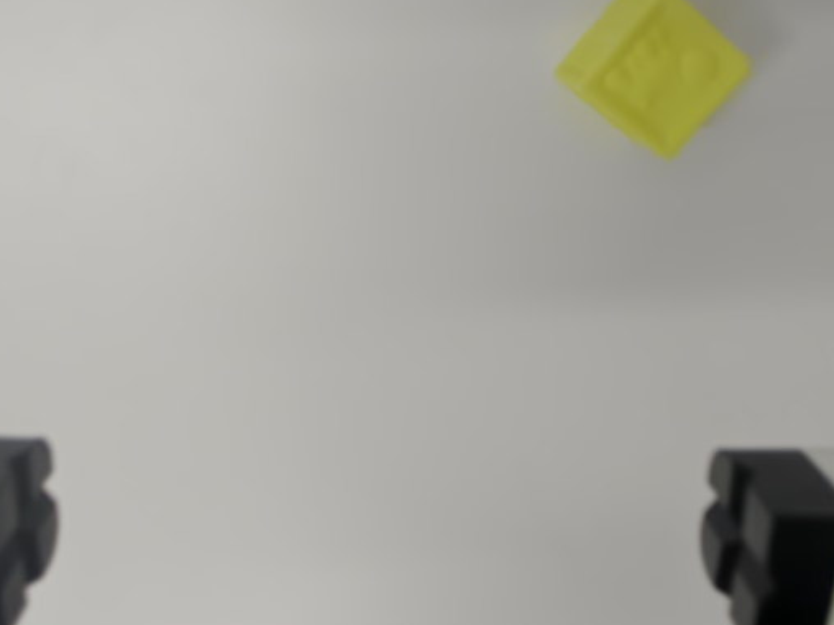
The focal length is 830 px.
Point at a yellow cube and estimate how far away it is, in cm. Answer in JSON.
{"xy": [657, 69], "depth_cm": 35.4}
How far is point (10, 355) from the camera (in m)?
0.450
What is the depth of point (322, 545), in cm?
49.2
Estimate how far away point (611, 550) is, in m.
0.495
